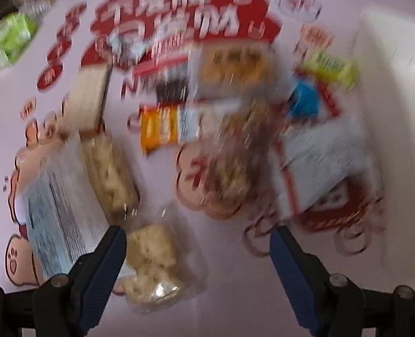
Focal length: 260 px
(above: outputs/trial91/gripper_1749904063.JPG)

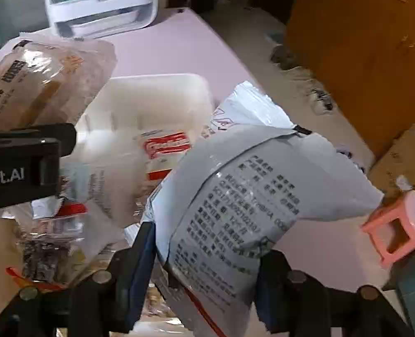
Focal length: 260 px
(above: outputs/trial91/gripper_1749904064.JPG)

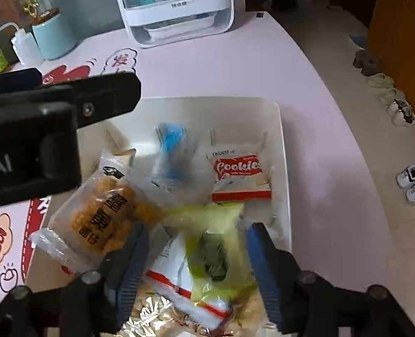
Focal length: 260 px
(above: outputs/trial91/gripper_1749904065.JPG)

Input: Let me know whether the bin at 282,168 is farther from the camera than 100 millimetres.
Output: yes
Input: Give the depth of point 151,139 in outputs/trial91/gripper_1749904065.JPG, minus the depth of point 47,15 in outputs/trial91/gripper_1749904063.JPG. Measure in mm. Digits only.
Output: -91
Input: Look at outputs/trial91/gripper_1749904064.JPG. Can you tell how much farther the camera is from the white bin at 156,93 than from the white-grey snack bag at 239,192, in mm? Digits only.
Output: 215
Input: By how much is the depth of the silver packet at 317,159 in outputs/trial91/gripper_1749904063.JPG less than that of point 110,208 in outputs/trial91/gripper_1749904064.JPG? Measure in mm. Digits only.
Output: 51
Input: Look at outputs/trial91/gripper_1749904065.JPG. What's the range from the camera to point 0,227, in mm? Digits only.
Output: 314
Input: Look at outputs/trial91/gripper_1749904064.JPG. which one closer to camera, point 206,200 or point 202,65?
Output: point 206,200
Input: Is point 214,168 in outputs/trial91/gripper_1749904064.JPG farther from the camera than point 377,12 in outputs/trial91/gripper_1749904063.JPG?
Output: no
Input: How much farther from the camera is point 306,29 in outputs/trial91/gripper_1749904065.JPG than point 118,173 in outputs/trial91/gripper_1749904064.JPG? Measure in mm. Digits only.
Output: 1678
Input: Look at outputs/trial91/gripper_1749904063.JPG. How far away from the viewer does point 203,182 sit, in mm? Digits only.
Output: 261
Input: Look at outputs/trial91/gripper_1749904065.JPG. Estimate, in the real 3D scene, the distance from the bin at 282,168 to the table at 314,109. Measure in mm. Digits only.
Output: 207
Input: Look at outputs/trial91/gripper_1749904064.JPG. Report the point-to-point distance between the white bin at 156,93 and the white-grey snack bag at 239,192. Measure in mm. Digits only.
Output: 252
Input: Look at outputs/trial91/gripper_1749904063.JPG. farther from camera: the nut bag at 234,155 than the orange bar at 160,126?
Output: no
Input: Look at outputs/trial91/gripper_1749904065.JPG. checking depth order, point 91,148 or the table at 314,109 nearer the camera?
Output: point 91,148
